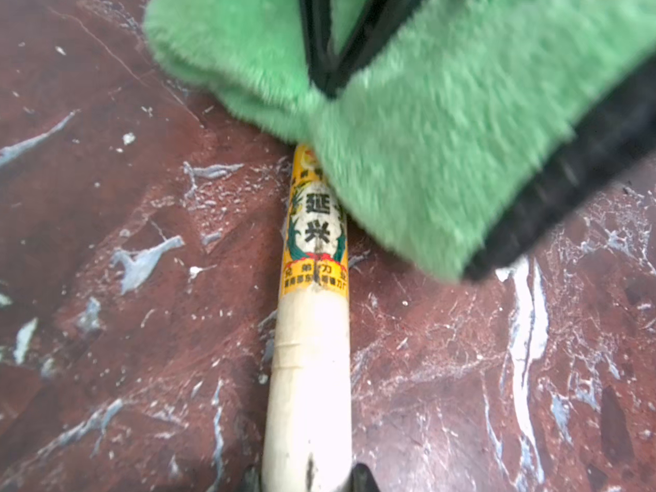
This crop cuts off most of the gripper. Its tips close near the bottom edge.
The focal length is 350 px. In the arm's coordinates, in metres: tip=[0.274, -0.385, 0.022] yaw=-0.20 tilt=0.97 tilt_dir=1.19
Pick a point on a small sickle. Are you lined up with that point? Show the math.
Small sickle: at (307, 402)
Where the gripper would land if lowered vertically: (305, 478)
Error right in the picture ~ -0.003 m
Error up in the picture ~ 0.017 m
Picture right, in the arm's axes = (cos(yaw), sin(yaw)) = (cos(-0.20), sin(-0.20)) = (0.980, -0.199)
Picture up, in the arm's axes = (-sin(yaw), cos(yaw)) = (0.199, 0.980)
Move = error right * picture right + error up * picture up = -0.003 * (0.980, -0.199) + 0.017 * (0.199, 0.980) = (0.000, 0.017) m
Goal = tip + move = (0.274, -0.385) + (0.000, 0.017) = (0.274, -0.368) m
Length of the move = sqrt(0.000**2 + 0.017**2) = 0.017 m
Lined up (within 0.02 m)? 0.017 < 0.02, so yes
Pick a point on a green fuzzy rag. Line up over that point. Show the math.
Green fuzzy rag: at (428, 133)
Where the gripper would land if lowered vertically: (305, 478)
Error right in the picture ~ 0.020 m
Error up in the picture ~ 0.074 m
Picture right, in the arm's axes = (cos(yaw), sin(yaw)) = (cos(-0.20), sin(-0.20)) = (0.980, -0.199)
Picture up, in the arm's axes = (-sin(yaw), cos(yaw)) = (0.199, 0.980)
Move = error right * picture right + error up * picture up = 0.020 * (0.980, -0.199) + 0.074 * (0.199, 0.980) = (0.034, 0.069) m
Goal = tip + move = (0.274, -0.385) + (0.034, 0.069) = (0.308, -0.316) m
Length of the move = sqrt(0.034**2 + 0.069**2) = 0.077 m
Lined up before moving (within 0.02 m)? 0.077 >= 0.02, so no
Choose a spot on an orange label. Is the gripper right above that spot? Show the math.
Orange label: at (314, 230)
Where the gripper would land if lowered vertically: (305, 478)
Error right in the picture ~ -0.001 m
Error up in the picture ~ 0.066 m
Picture right, in the arm's axes = (cos(yaw), sin(yaw)) = (cos(-0.20), sin(-0.20)) = (0.980, -0.199)
Picture up, in the arm's axes = (-sin(yaw), cos(yaw)) = (0.199, 0.980)
Move = error right * picture right + error up * picture up = -0.001 * (0.980, -0.199) + 0.066 * (0.199, 0.980) = (0.012, 0.065) m
Goal = tip + move = (0.274, -0.385) + (0.012, 0.065) = (0.286, -0.320) m
Length of the move = sqrt(0.012**2 + 0.065**2) = 0.066 m
Lined up (within 0.02 m)? 0.066 >= 0.02, so no
